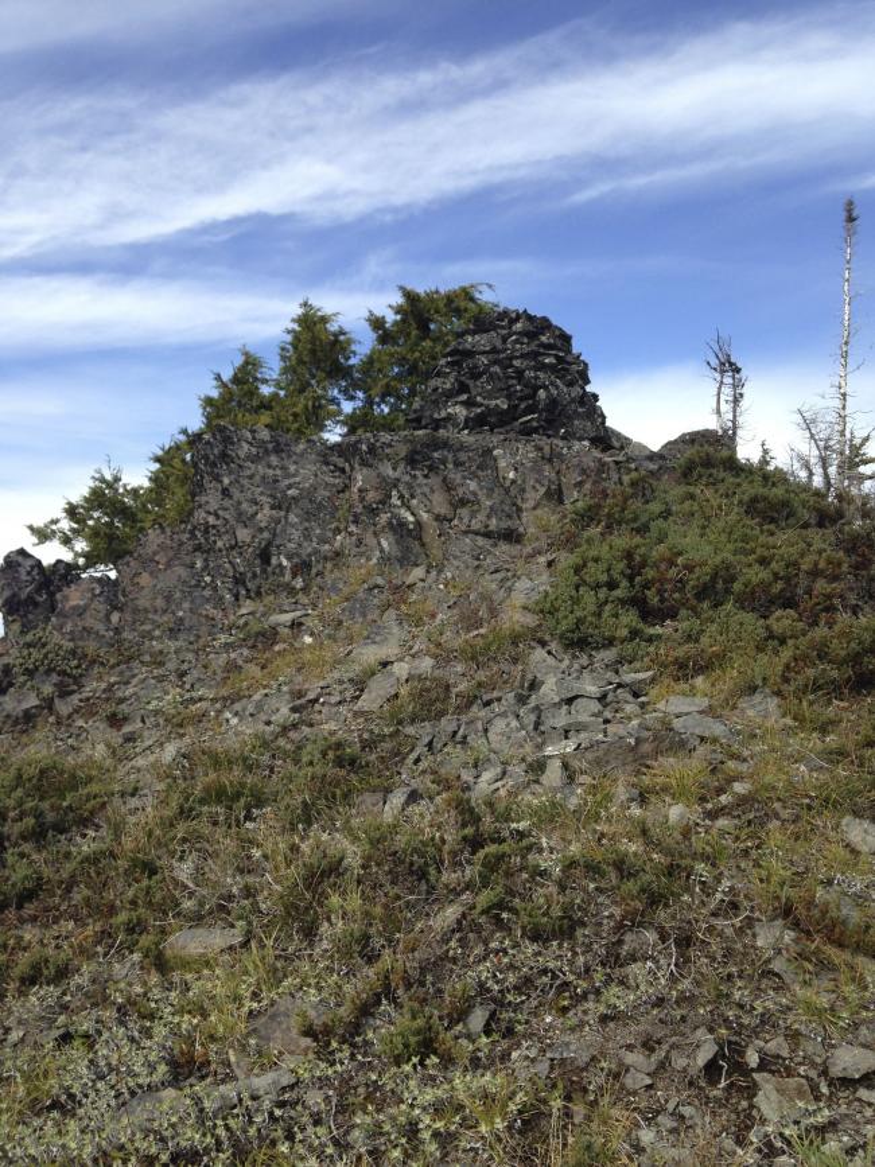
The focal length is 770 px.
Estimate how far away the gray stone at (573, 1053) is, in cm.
508.2
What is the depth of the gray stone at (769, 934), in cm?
567.2
